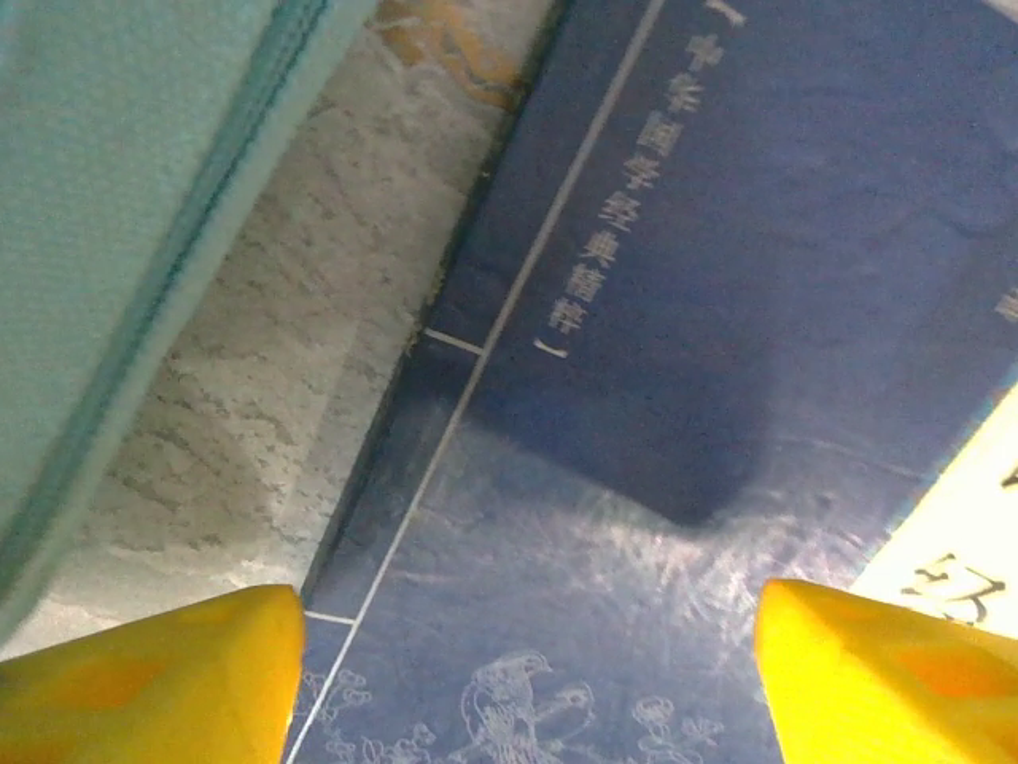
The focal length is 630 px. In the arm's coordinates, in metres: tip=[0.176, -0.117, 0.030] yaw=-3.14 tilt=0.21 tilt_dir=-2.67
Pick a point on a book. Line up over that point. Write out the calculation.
Book: pixel (716, 319)
Spot straight below the gripper: (509, 559)
Gap right in the image ≈ 0.031 m
Gap up in the image ≈ 0.041 m
Image right, in the arm's axes = (cos(yaw), sin(yaw)) = (cos(-3.14), sin(-3.14)) = (-1.000, -0.002)
Image up, in the arm's axes = (-sin(yaw), cos(yaw)) = (0.002, -1.000)
Move = gap right × image right + gap up × image up = 0.031 × (-1.000, -0.002) + 0.041 × (0.002, -1.000) = (-0.031, -0.041) m
Target = tip + move = (0.176, -0.117) + (-0.031, -0.041) = (0.145, -0.158) m
Length of the move = √((-0.031)² + (-0.041)²) = 0.051 m
Already lined up (within 0.02 m)? 0.051 ≥ 0.02, so no
